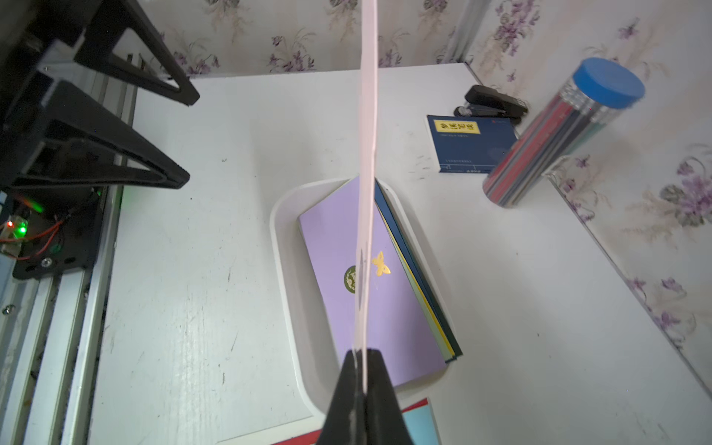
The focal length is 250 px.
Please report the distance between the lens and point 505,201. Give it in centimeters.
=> Roughly 42.5 centimeters from the viewpoint.
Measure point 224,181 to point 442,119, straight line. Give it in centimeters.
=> Looks like 42.1 centimeters.
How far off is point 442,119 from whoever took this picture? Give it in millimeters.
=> Estimated at 509 millimeters.
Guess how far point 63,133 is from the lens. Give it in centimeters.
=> The camera is 12.5 centimeters from point 63,133.
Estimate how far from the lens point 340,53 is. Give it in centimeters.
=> The camera is 59.5 centimeters from point 340,53.
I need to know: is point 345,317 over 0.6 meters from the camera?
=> No
